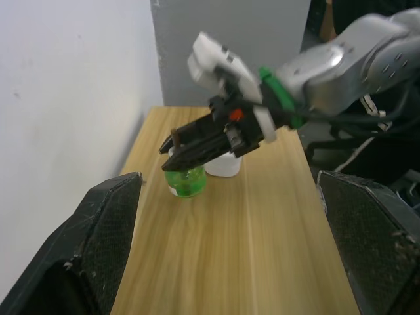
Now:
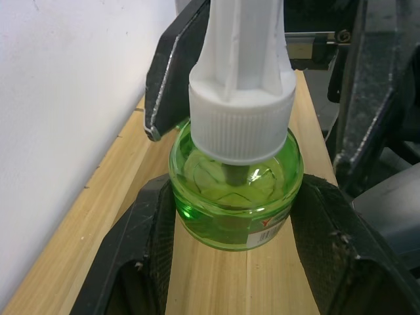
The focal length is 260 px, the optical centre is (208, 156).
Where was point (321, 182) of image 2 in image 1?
on the gripper
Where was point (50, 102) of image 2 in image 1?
[16, 221]
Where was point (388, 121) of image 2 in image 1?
on the gripper
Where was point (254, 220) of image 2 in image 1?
moved
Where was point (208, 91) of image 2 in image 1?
moved
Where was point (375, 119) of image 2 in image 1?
moved
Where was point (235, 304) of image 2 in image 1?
out of view
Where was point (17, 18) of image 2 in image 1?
out of view
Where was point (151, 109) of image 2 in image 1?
moved
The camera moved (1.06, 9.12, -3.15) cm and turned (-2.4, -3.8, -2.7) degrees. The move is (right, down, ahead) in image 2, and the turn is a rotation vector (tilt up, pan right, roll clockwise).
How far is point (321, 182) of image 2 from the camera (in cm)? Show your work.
Match in image 1: it moves with the camera, so can't triangulate
Depth by eye: about 7.8 cm
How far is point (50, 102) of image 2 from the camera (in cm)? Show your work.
Match in image 1: (16, 221)
Lens distortion: small
Without the rotation = (16, 221) rotated by (2.4, 3.8, 2.7) degrees = (41, 199)
Shift in y = 199 - 102 = 97 px
Pixels from centre = 199 - 156 = 43 px
Depth = (focal length * move down - pixels from centre * move ahead) / shift = (260 * 9.12 - 43 * (-3.15)) / 97 = (2371.2 - (-135.45)) / 97 = 2506.65 / 97 = 25.8 cm
